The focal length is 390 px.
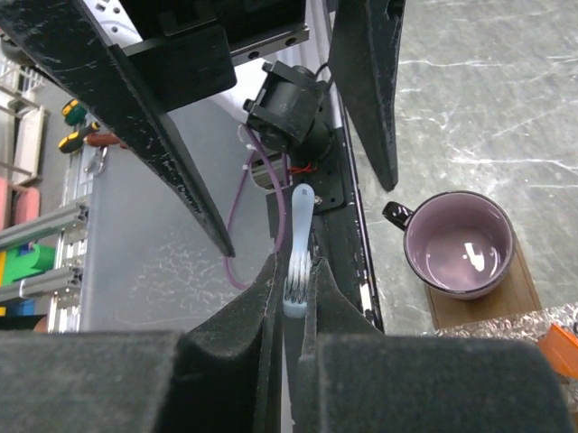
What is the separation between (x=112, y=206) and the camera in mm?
719

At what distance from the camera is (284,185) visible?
554 mm

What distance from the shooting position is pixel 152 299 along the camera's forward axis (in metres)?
0.612

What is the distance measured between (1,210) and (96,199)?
183.2cm

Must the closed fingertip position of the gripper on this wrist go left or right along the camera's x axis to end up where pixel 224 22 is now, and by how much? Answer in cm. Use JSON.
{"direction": "left", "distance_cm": 3.1}

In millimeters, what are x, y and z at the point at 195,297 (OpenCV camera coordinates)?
(-134, 116, 574)

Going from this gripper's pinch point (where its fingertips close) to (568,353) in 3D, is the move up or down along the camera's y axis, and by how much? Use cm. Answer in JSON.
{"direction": "down", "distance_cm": 6.8}

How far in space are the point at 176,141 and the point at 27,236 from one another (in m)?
0.795

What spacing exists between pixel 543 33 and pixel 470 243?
0.283 meters

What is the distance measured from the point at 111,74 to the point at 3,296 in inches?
32.55

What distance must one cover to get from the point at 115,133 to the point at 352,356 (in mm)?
130

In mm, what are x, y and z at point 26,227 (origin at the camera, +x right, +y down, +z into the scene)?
(-513, 22, 797)

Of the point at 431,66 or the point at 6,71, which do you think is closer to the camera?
the point at 431,66

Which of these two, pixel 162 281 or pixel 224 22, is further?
pixel 162 281

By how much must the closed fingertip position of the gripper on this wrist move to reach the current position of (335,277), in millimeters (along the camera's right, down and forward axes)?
(54, 57, 334)

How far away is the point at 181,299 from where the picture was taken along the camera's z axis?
0.584m

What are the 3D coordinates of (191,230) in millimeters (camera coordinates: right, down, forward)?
(-149, 21, 614)

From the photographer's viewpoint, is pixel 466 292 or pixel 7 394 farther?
pixel 466 292

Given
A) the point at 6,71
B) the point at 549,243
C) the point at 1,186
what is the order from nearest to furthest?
the point at 549,243, the point at 1,186, the point at 6,71

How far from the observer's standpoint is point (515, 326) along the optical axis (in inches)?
12.13

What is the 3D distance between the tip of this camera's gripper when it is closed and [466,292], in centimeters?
21.4

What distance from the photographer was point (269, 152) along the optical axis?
0.552 m

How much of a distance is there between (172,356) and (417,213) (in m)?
0.331

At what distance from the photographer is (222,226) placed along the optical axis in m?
0.172

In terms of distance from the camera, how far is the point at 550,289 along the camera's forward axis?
373 millimetres

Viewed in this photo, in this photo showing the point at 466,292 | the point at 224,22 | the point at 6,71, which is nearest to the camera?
the point at 224,22

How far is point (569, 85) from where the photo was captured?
41.7 centimetres
